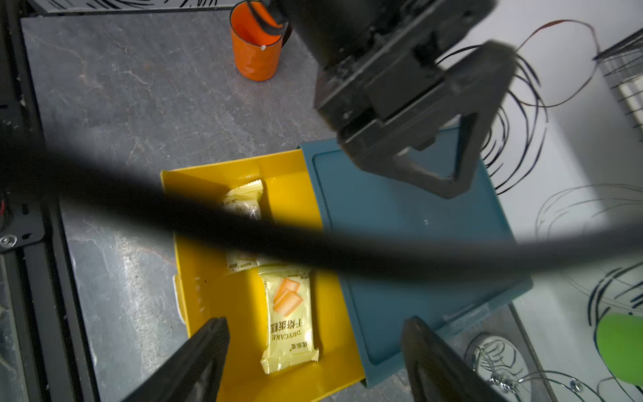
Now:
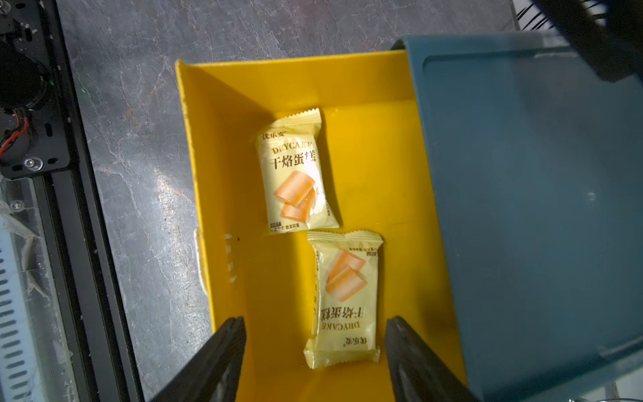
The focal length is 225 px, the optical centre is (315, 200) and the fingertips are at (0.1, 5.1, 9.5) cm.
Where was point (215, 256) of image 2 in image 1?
[189, 293]
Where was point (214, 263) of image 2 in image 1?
[189, 298]
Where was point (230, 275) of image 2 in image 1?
[200, 306]
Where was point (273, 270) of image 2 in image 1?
[233, 301]
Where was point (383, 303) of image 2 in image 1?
[317, 313]
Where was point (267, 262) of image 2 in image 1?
[229, 296]
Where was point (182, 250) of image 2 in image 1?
[153, 302]
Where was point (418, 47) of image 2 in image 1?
[308, 150]
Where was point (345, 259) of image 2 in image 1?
[285, 284]
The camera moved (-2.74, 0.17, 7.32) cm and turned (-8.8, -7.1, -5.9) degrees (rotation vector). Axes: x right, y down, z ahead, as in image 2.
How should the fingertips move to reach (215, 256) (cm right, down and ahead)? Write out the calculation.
In image 1: (189, 293)
Lens distortion: small, but non-square pixels can throw off triangulation
Depth ≈ 11.0 cm
Right of the camera = (x - centre x) * depth / focal length = (215 - 315) * 11.0 / 225 = -4.9 cm
Down from the camera = (y - centre y) * depth / focal length = (256 - 200) * 11.0 / 225 = 2.7 cm
Offset = (right, down, depth) - fingertips = (-4.9, 2.7, 11.0) - (0.1, 5.1, 9.5) = (-5.0, -2.4, 1.5) cm
Is that point where the fingertips would close? no
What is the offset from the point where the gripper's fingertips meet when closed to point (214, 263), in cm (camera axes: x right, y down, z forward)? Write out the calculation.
In image 1: (189, 298)
Lens distortion: small, but non-square pixels can throw off triangulation
Depth ≈ 10.7 cm
Right of the camera ≈ -4.8 cm
Down from the camera ≈ 2.8 cm
Offset = (right, down, depth) - fingertips = (-4.8, 2.8, 10.7) - (0.1, 5.1, 9.5) = (-4.9, -2.3, 1.2) cm
Is that point where the fingertips would close? no
